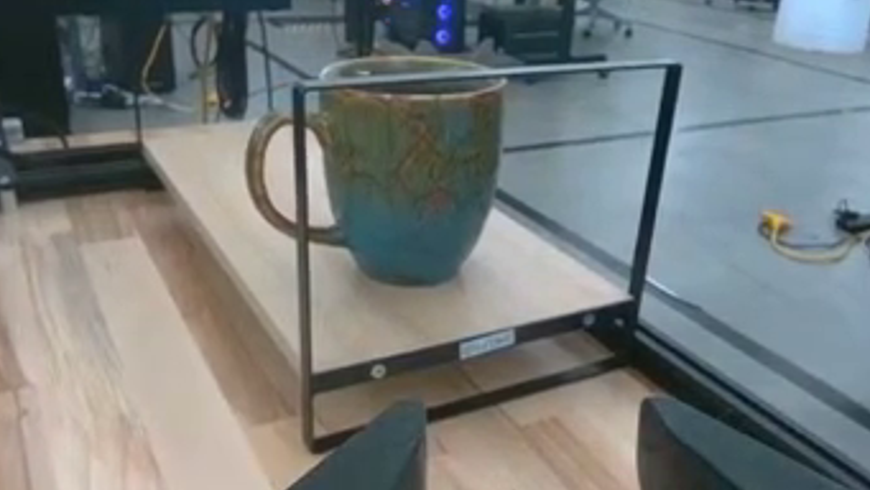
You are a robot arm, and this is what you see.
Bucketing x into two bins where bin 0 is the right half, which does the black frame bar at column 613, row 320 fall in, column 1 or column 0?
Column 0.

Suppose a hand passes sideways just in front of the lens, blocking the black frame bar at column 613, row 320 later than the speckled olive-and-teal glazed mug at column 409, row 136. From which side, right or left, did it enter?
Left.

If the robot collected items in top-down order as shown in the photo, which of the speckled olive-and-teal glazed mug at column 409, row 136 or the black frame bar at column 613, row 320 would be collected later?
The black frame bar.

